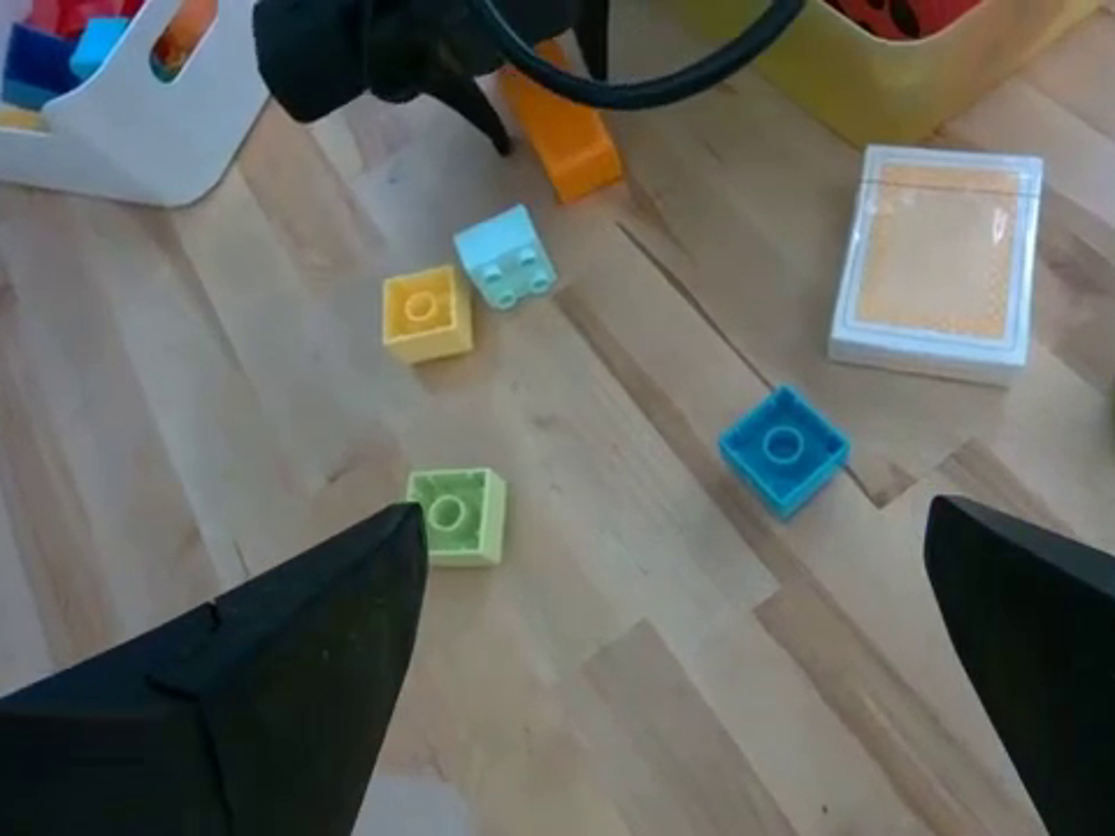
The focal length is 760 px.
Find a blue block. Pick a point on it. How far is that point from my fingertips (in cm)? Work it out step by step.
Where the fingertips would meet: at (695, 541), depth ≈ 10.9 cm
Blue block: at (783, 449), depth ≈ 26.1 cm
Forward = object depth - fingertip depth = 26.1 - 10.9 = 15.2 cm
Right of the fingertips ≈ 4.5 cm
Down from the fingertips ≈ -0.6 cm
Total distance = √(forward² + right² + down²) = √(15.2² + 4.5² + (-0.6)²) = 15.9 cm
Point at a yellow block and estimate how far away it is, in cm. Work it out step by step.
Location: (428, 300)
Edge pixels: (384, 319), (470, 312)
Apparent size = √((470 - 384)² + (319 - 312)²) = 86 px
True size ≈ 3.6 cm
Distance from the camera = focal length × true size / apparent size = 760 × 3.6 / 86 = 31.8 cm
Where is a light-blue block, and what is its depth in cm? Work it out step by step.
Location: (505, 258)
Edge pixels: (487, 222), (523, 297)
Apparent size = √((523 - 487)² + (297 - 222)²) = 83 px
True size ≈ 3.5 cm
Distance from the camera = focal length × true size / apparent size = 760 × 3.5 / 83 = 32.0 cm
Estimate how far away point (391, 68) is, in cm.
29.6
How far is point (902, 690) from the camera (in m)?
0.24
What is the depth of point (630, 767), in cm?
24.7
